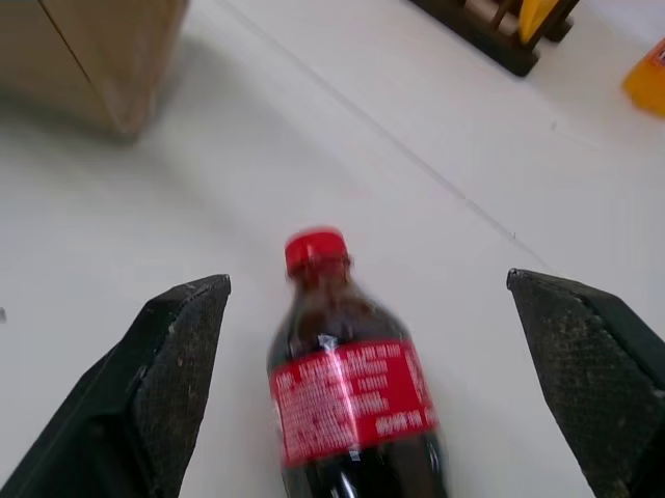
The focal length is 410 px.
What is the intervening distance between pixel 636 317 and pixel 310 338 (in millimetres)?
94

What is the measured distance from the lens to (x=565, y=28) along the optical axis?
0.430 metres

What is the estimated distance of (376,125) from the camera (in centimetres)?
29.5

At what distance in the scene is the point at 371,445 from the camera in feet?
0.393

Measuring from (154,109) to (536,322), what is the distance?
235 mm

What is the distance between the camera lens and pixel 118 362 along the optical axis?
63 mm

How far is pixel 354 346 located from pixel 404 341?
0.070 feet

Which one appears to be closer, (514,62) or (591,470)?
(591,470)

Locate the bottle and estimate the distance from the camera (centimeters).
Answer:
(349,399), 12.5 centimeters

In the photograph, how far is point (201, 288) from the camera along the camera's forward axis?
3.43 inches

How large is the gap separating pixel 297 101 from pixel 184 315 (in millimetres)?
241

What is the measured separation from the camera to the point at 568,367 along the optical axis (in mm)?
77

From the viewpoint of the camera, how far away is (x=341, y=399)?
0.126 m

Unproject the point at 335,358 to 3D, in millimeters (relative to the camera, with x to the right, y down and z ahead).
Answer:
(2, 36, 132)

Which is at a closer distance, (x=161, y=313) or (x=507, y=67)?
(x=161, y=313)

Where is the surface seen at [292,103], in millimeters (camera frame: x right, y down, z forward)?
(-25, -100, 284)

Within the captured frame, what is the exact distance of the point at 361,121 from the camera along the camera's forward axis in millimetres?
293
